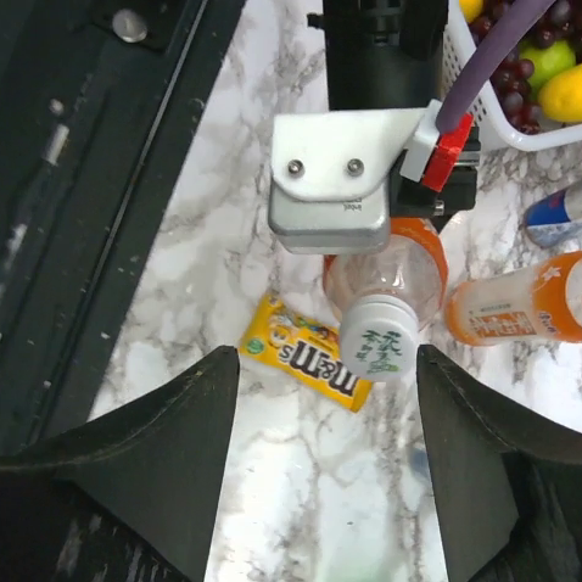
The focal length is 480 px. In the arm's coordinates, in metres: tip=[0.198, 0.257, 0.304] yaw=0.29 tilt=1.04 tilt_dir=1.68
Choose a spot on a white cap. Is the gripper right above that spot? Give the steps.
White cap: pixel (379, 329)
Going straight down, the gripper lands at: (243, 363)
Offset right in the image ≈ 0.023 m
Offset up in the image ≈ 0.010 m
Image right, in the arm's axes = (cos(yaw), sin(yaw)) = (cos(0.29), sin(0.29)) = (0.958, 0.286)
Image up, in the arm's axes = (-sin(yaw), cos(yaw)) = (-0.286, 0.958)
Move = offset right · image right + offset up · image up = 0.023 · (0.958, 0.286) + 0.010 · (-0.286, 0.958) = (0.019, 0.016) m
New position = tip + move = (0.198, 0.257) + (0.019, 0.016) = (0.217, 0.273) m
Length of the move = √(0.019² + 0.016²) = 0.025 m
Lined up (within 0.02 m)? 0.025 ≥ 0.02, so no
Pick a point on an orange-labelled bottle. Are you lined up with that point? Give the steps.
Orange-labelled bottle: pixel (576, 297)
Going straight down, the gripper lands at: (243, 363)
Offset right in the image ≈ 0.196 m
Offset up in the image ≈ 0.040 m
Image right, in the arm's axes = (cos(yaw), sin(yaw)) = (cos(0.29), sin(0.29)) = (0.958, 0.286)
Image up, in the arm's axes = (-sin(yaw), cos(yaw)) = (-0.286, 0.958)
Move = offset right · image right + offset up · image up = 0.196 · (0.958, 0.286) + 0.040 · (-0.286, 0.958) = (0.176, 0.094) m
New position = tip + move = (0.198, 0.257) + (0.176, 0.094) = (0.374, 0.351) m
Length of the move = √(0.176² + 0.094²) = 0.200 m
Lined up (within 0.02 m)? 0.200 ≥ 0.02, so no
